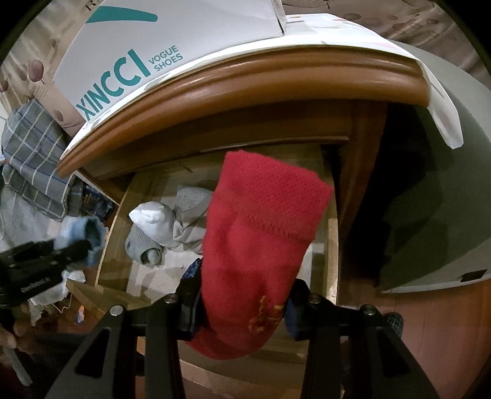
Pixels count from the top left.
To fit around the red garment, the fingers should spread 46 millimeters.
